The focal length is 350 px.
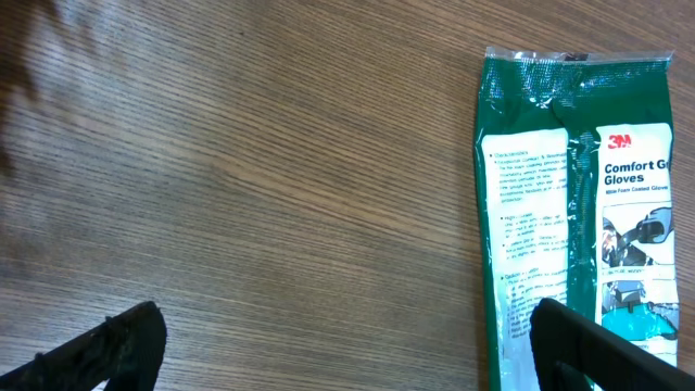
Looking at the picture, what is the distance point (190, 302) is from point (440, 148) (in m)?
0.156

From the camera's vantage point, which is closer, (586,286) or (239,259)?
(239,259)

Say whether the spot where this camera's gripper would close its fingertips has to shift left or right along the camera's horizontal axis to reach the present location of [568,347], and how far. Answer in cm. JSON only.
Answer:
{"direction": "right", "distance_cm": 5.0}

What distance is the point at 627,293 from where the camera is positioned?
214 millimetres

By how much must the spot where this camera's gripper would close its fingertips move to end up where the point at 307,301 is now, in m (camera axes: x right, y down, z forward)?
(-0.021, 0.023, 0.095)

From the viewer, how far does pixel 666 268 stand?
215 millimetres

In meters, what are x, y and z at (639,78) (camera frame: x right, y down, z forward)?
(0.178, -0.072, 0.214)

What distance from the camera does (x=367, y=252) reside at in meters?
0.194

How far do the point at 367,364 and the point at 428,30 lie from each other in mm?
189

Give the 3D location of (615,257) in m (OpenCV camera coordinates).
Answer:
(0.162, 0.037, 0.212)

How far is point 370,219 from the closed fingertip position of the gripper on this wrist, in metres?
0.101

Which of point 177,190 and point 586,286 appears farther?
point 586,286

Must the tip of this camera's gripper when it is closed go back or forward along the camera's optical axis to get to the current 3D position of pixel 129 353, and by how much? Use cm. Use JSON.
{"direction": "back", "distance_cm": 1.7}

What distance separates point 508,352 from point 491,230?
0.073 metres

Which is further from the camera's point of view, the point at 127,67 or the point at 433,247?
the point at 433,247

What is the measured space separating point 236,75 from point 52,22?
0.270ft

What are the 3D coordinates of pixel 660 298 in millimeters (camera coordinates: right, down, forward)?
(193, 63, 216)

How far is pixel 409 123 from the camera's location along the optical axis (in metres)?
0.195

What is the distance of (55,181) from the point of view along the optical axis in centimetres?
16.3

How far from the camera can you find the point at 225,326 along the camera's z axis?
183mm

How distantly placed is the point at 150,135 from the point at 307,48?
0.089m

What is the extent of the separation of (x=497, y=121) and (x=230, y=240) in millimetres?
159

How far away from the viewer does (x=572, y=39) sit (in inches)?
8.31

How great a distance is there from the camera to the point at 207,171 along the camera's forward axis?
17.6 cm

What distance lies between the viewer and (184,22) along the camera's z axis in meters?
0.169
